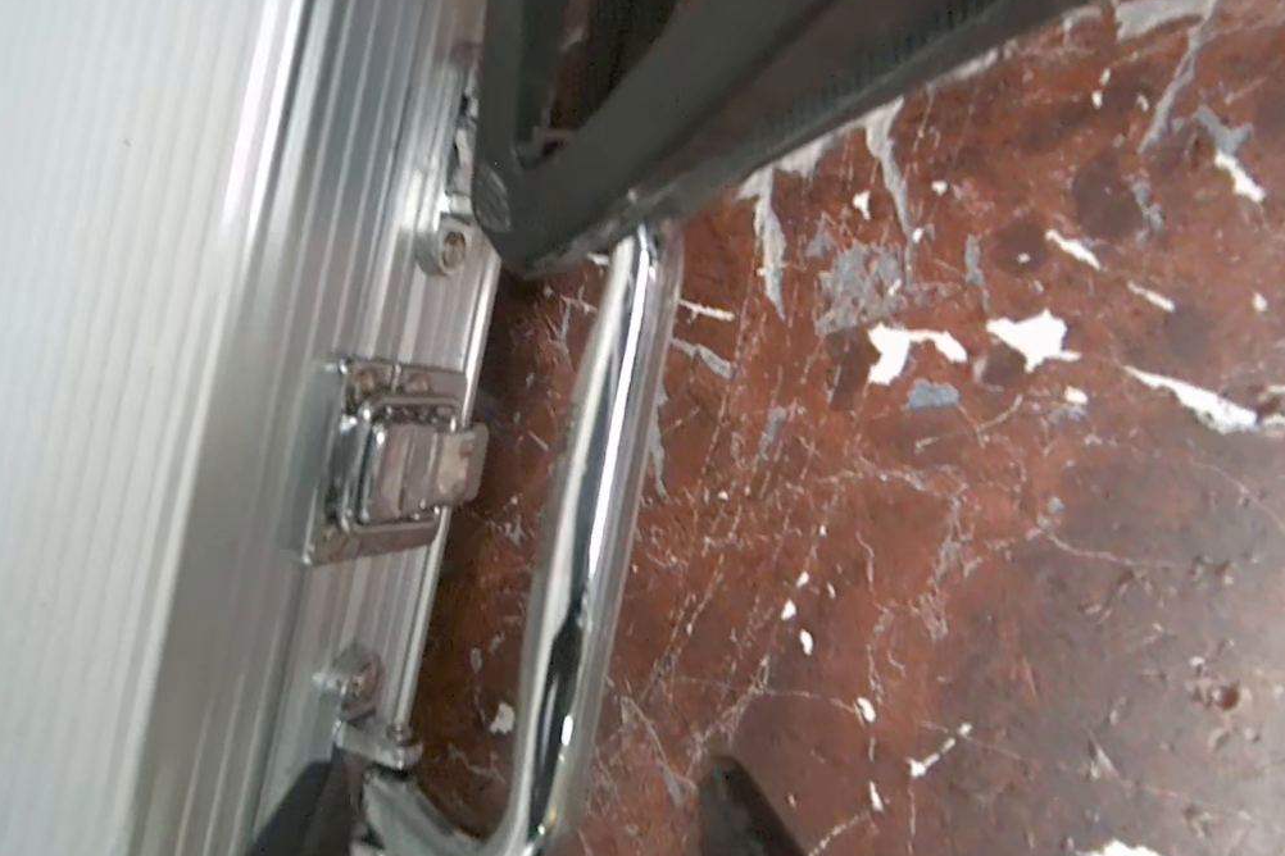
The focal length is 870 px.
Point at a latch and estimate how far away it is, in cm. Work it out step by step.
Location: (402, 474)
Opposite edges: (387, 551), (417, 366)
Span in the image = sqrt((417 - 387)^2 + (551 - 366)^2) = 187 px
Physical span ≈ 2.9 cm
Distance = focal length * physical span / span in the image = 870 * 2.9 / 187 = 13.5 cm
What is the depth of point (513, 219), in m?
0.123
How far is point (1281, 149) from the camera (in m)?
0.148
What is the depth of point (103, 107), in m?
0.139
